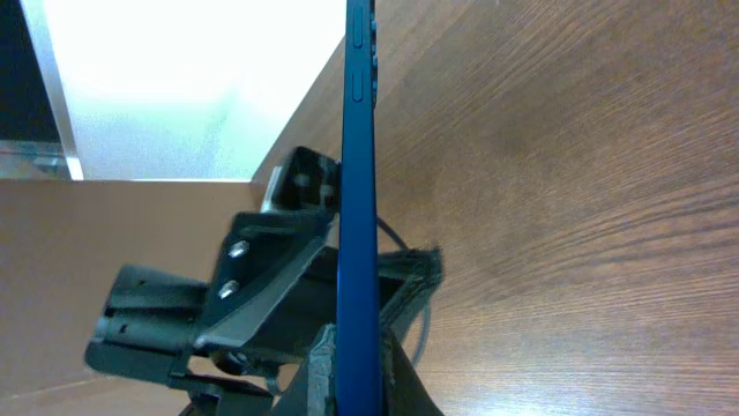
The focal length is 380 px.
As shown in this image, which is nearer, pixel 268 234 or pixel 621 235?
pixel 268 234

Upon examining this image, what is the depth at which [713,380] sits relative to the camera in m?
0.22

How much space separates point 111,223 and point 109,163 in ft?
0.41

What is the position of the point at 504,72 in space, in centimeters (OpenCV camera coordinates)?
(12.4, -12.1, 33.6)

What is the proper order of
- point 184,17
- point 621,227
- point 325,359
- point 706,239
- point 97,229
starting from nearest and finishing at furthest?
point 325,359 → point 706,239 → point 621,227 → point 184,17 → point 97,229

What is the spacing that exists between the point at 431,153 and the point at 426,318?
185mm

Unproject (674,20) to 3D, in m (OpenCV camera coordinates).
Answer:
(0.192, -0.116, 0.232)

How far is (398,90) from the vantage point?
464mm

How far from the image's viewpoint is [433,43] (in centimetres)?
41.2

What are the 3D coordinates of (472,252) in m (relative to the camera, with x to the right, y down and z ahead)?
(0.104, 0.044, 0.366)

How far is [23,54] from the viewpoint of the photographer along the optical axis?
1.837 ft

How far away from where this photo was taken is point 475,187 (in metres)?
0.36

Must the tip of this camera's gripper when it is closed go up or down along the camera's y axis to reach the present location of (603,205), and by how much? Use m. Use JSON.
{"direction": "up", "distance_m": 0.036}

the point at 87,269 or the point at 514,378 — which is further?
the point at 87,269

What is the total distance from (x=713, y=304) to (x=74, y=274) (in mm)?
926

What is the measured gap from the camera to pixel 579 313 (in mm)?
281

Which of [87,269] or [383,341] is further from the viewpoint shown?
[87,269]

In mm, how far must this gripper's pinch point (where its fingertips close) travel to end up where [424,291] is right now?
95

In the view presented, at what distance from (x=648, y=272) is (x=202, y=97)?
0.66m

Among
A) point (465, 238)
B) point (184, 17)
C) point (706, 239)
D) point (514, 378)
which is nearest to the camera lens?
point (706, 239)

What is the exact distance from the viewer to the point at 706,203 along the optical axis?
0.719 feet

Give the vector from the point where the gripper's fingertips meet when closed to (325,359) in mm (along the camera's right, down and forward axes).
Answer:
(-8, -5, -22)

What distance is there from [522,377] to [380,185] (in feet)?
0.90

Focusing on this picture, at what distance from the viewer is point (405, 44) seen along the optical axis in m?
0.45

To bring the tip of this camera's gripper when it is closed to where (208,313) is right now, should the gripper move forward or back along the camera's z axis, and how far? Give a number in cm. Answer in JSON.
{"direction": "forward", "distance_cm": 7.6}

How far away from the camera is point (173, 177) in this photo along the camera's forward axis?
880mm

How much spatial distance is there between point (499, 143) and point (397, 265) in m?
0.20
